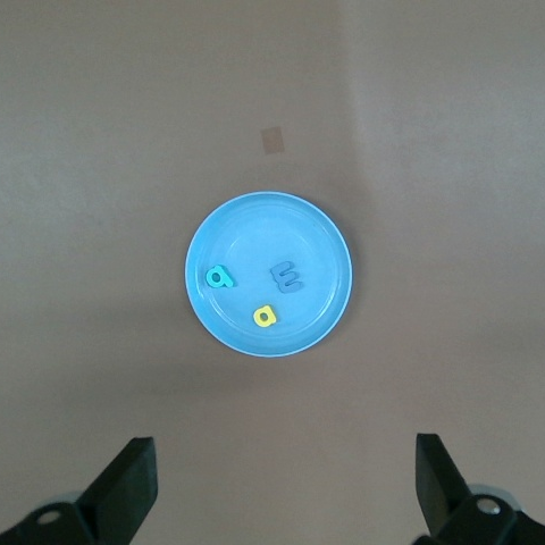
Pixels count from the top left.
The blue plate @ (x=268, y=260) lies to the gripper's left.
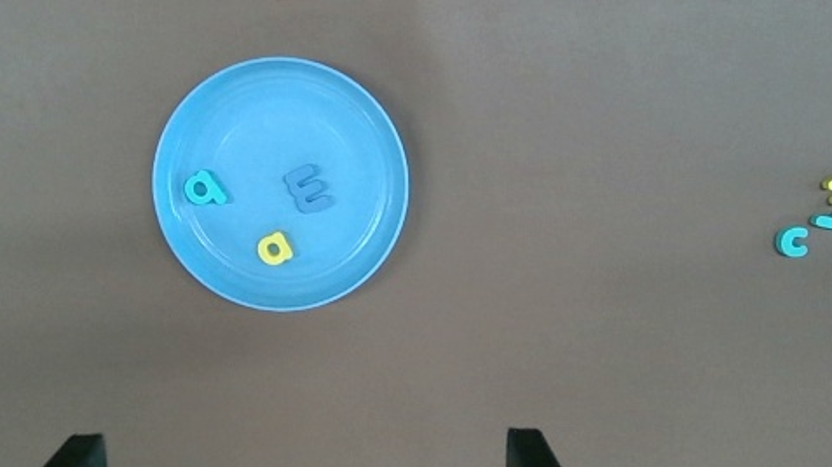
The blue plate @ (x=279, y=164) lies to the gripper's left.
